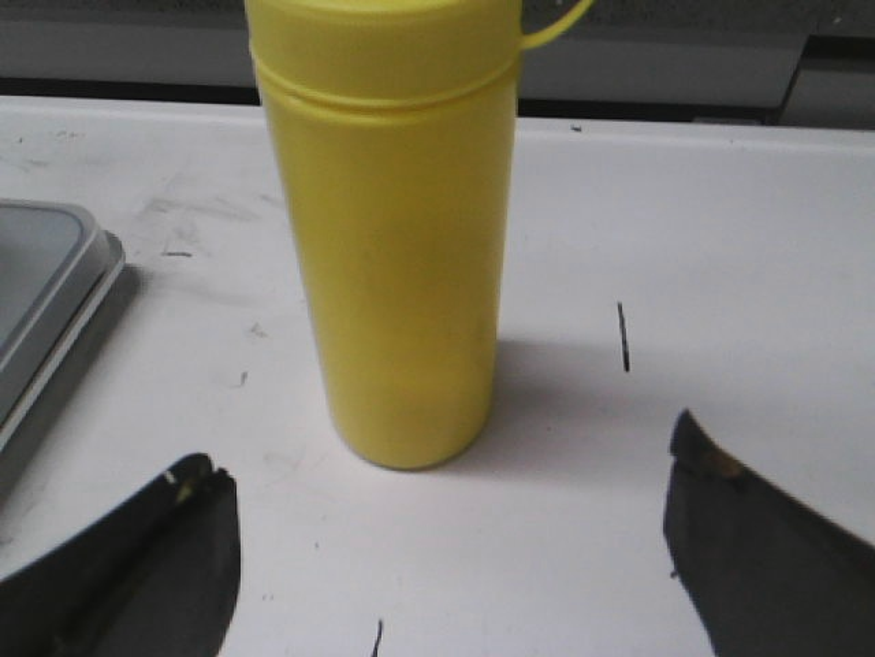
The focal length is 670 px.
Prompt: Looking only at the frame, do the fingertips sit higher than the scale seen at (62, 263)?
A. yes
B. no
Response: B

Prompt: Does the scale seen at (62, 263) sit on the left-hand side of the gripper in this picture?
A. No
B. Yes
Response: B

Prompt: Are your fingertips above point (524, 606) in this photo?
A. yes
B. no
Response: A

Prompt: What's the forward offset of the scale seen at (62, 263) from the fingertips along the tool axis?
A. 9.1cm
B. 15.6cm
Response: B

